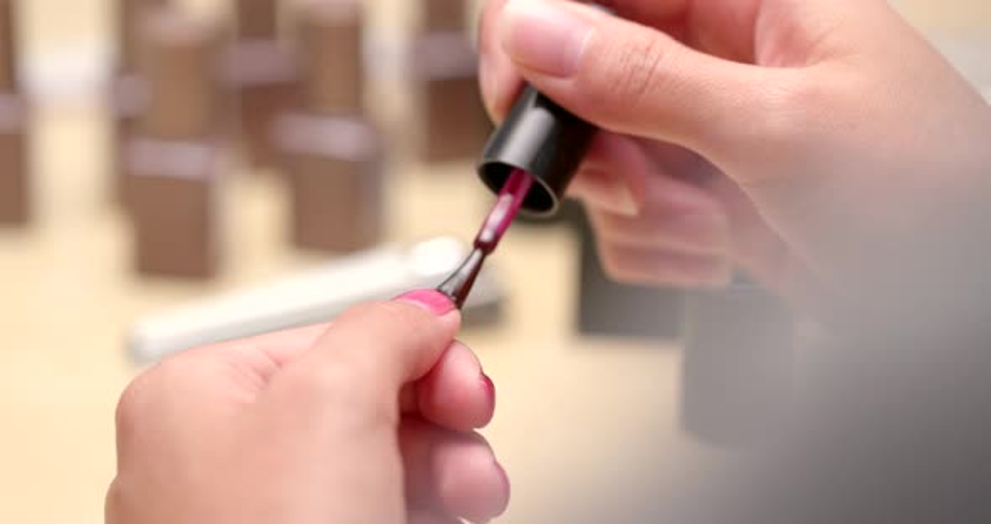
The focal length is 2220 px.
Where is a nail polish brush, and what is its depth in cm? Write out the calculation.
Location: (523, 175)
Edges: (454, 301), (560, 106)
Apparent size = sqrt((560 - 454)^2 + (301 - 106)^2) = 222 px
Real size: about 4.9 cm
Distance = focal length * real size / apparent size = 2220 * 4.9 / 222 = 49.0 cm
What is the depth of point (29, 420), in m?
0.584
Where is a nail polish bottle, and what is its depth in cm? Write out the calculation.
Location: (178, 150)
Edges: (175, 274), (182, 15)
Apparent size = sqrt((182 - 175)^2 + (274 - 15)^2) = 259 px
Real size: about 7.7 cm
Distance = focal length * real size / apparent size = 2220 * 7.7 / 259 = 66.0 cm
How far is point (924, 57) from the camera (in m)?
0.477
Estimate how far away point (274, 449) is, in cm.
37.5
